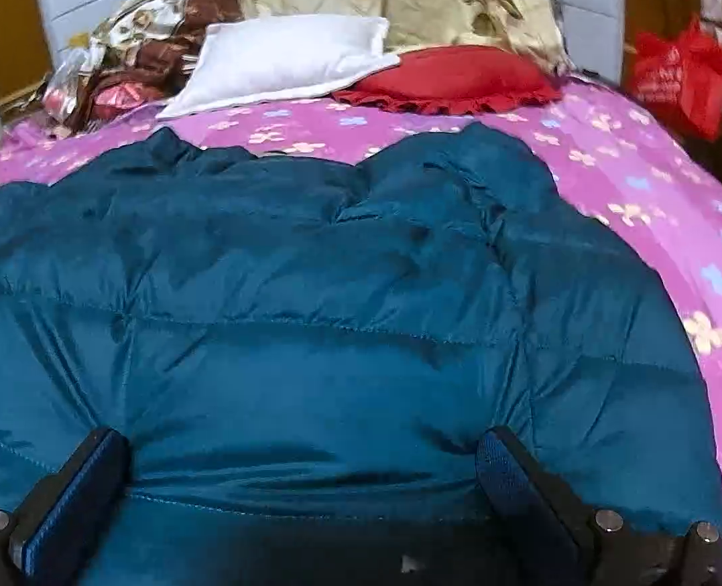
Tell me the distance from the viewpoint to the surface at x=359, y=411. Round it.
That's 11cm.
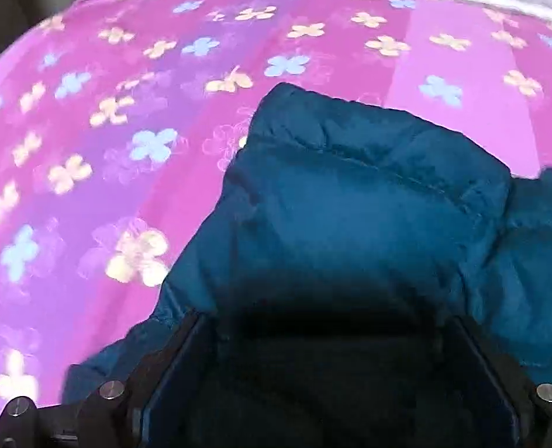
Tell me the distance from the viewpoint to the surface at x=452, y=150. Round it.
That's 12cm.
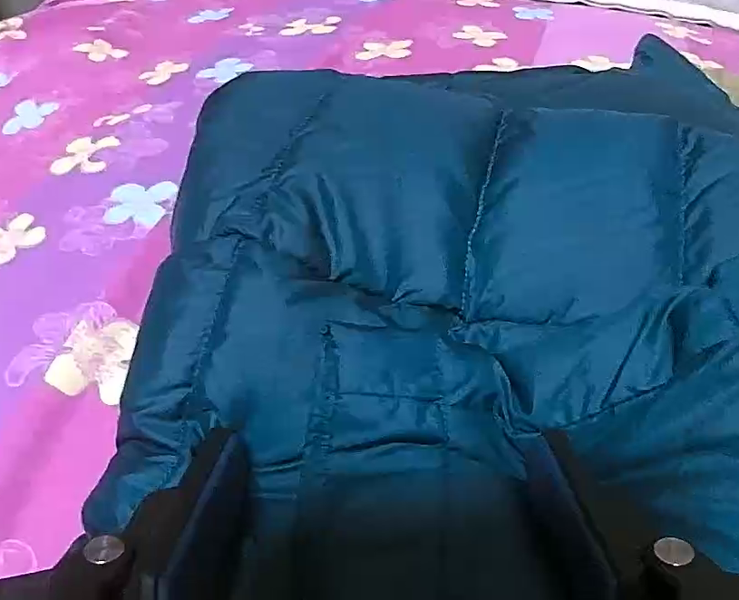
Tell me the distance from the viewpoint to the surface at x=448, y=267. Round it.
That's 15cm.
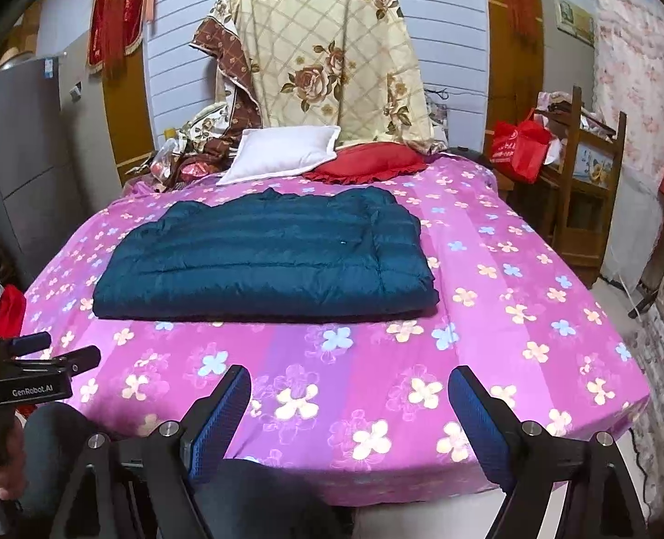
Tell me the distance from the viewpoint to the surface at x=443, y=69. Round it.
That's 107cm.
